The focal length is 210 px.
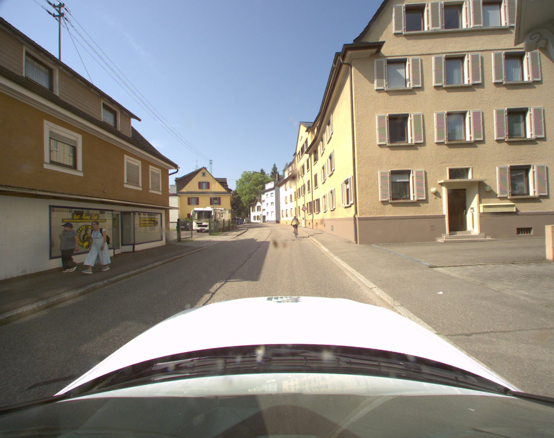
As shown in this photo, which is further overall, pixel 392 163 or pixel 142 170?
pixel 142 170

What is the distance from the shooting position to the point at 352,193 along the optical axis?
11.3m

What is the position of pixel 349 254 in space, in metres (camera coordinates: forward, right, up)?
(8.35, 2.77, -1.46)

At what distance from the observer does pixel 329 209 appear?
688 inches

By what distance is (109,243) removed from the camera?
7002 millimetres

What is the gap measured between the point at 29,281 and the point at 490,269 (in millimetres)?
12410

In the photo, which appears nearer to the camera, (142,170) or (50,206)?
(50,206)

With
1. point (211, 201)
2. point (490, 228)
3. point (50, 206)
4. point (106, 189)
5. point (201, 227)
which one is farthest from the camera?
point (211, 201)

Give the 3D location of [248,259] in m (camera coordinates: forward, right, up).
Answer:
(7.88, -1.23, -1.58)

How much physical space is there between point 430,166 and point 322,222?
11982 millimetres

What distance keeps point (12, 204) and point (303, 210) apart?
83.7ft

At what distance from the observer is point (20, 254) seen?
232 inches

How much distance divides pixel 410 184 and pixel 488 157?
4.03 m

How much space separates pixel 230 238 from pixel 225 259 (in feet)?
38.1

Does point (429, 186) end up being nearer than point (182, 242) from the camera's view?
Yes

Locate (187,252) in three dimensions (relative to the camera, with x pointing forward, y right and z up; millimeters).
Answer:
(10906, -4921, -1803)

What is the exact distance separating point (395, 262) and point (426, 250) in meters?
2.91

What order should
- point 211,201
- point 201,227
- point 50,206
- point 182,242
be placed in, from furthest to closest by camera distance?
point 211,201 > point 201,227 > point 182,242 > point 50,206

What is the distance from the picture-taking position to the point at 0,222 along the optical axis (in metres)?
5.49

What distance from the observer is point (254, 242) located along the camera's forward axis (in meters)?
14.4

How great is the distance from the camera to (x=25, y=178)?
6039 mm

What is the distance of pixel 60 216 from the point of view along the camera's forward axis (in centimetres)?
701

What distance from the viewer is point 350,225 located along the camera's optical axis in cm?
1175
